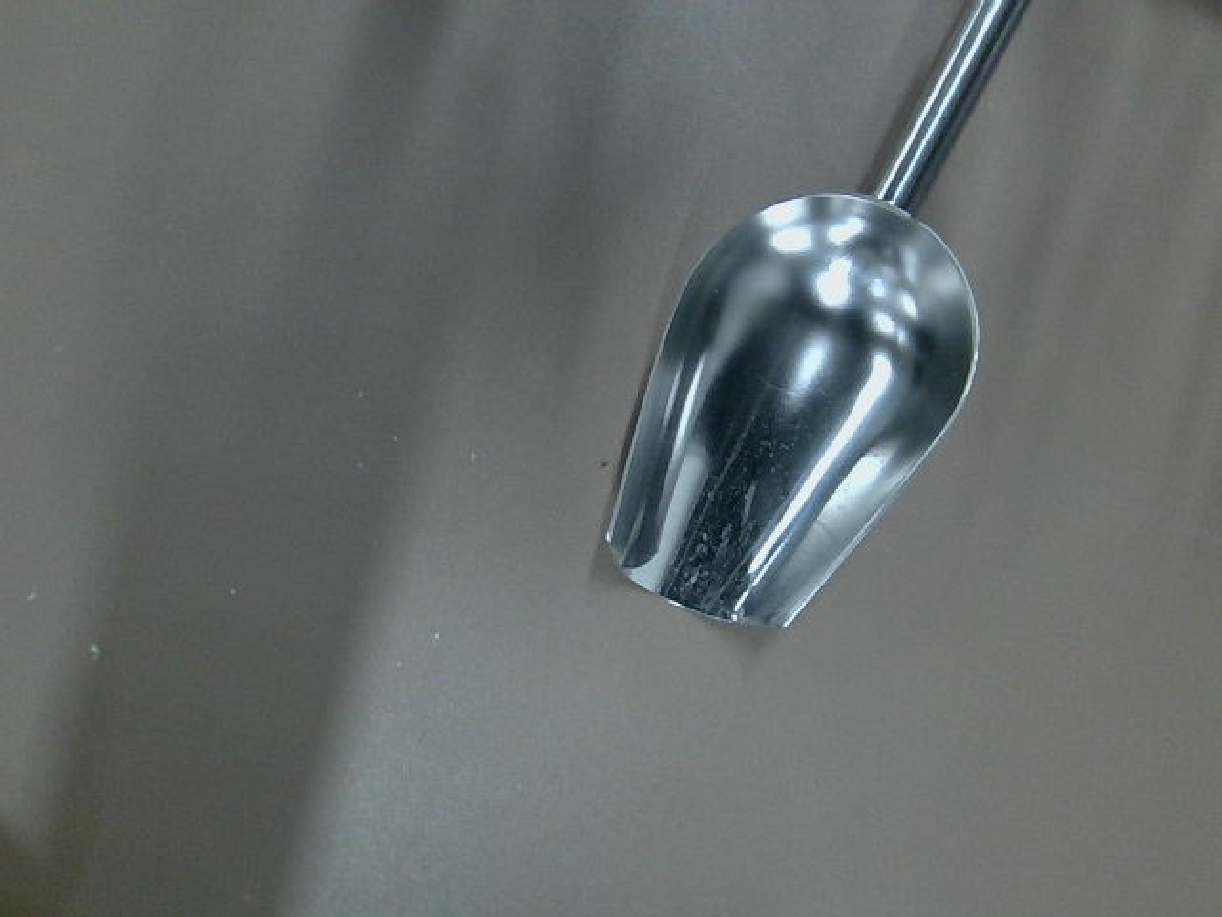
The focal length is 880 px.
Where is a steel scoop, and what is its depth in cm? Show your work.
Pixel: (804, 442)
Opposite edges: (723, 238), (974, 364)
Size in the image = sqrt((974 - 723)^2 + (364 - 238)^2) = 281 px
Physical size: about 8.8 cm
Distance from the camera = focal length * physical size / size in the image = 880 * 8.8 / 281 = 27.6 cm
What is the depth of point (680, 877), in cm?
32.0
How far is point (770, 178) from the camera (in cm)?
31.3
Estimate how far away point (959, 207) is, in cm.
31.9
